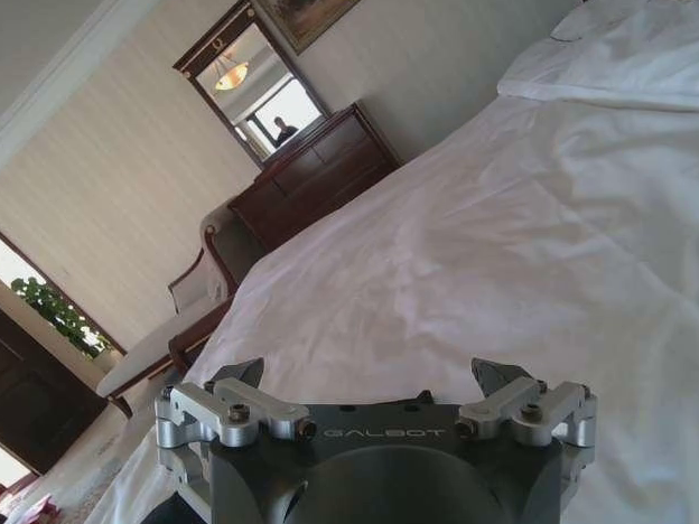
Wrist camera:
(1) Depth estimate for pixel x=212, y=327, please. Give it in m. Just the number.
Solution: 1.783
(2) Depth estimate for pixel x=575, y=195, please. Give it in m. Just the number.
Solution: 0.565
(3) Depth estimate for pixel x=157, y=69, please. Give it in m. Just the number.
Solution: 3.293
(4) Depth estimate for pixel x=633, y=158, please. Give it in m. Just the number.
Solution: 0.526
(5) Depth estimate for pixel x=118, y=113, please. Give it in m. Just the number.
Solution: 3.440
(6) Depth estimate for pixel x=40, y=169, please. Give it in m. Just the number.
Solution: 3.667
